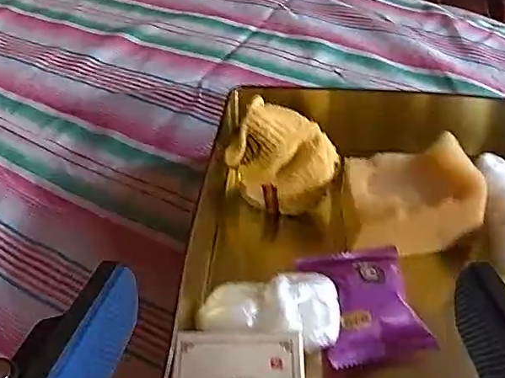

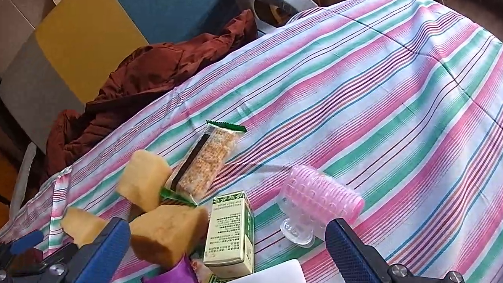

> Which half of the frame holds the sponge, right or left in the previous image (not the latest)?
Right
